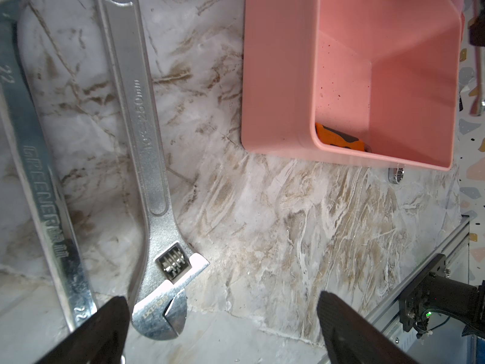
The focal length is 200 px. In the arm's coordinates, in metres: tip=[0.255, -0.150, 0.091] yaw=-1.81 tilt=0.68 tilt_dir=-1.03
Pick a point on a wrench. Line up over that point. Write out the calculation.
Wrench: at (171, 264)
Spot straight below the gripper: (179, 259)
Gap right in the picture ~ -0.006 m
Gap up in the picture ~ -0.002 m
Picture right, in the arm's axes = (cos(yaw), sin(yaw)) = (cos(-1.81), sin(-1.81)) = (-0.237, -0.972)
Picture up, in the arm's axes = (-sin(yaw), cos(yaw)) = (0.972, -0.237)
Move = gap right * picture right + gap up * picture up = -0.006 * (-0.237, -0.972) + (-0.002) * (0.972, -0.237) = (-0.001, 0.006) m
Target = tip + move = (0.255, -0.150) + (-0.001, 0.006) = (0.254, -0.144) m
Length of the move = sqrt((-0.001)**2 + 0.006**2) = 0.006 m
Lined up before the move (within 0.02 m)? 0.006 < 0.02, so yes
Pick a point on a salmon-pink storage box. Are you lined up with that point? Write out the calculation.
Salmon-pink storage box: at (351, 65)
Spot straight below the gripper: (179, 259)
Gap right in the picture ~ 0.224 m
Gap up in the picture ~ 0.193 m
Picture right, in the arm's axes = (cos(yaw), sin(yaw)) = (cos(-1.81), sin(-1.81)) = (-0.237, -0.972)
Picture up, in the arm's axes = (-sin(yaw), cos(yaw)) = (0.972, -0.237)
Move = gap right * picture right + gap up * picture up = 0.224 * (-0.237, -0.972) + 0.193 * (0.972, -0.237) = (0.135, -0.263) m
Target = tip + move = (0.255, -0.150) + (0.135, -0.263) = (0.390, -0.413) m
Length of the move = sqrt(0.135**2 + (-0.263)**2) = 0.296 m
Lined up (within 0.02 m)? 0.296 >= 0.02, so no
